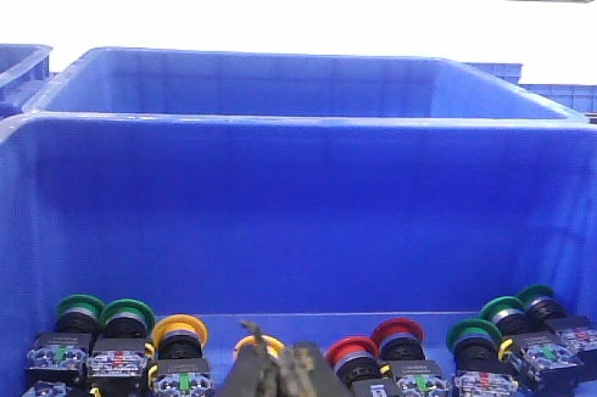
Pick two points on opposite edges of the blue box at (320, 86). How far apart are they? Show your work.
Real size ~ 42.1 cm
Opposite edges: (55, 79), (527, 93)
Size in pixels = sqrt((527 - 55)**2 + (93 - 79)**2) = 472 px
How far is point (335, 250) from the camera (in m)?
0.46
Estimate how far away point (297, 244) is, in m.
0.45
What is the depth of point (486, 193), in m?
0.45
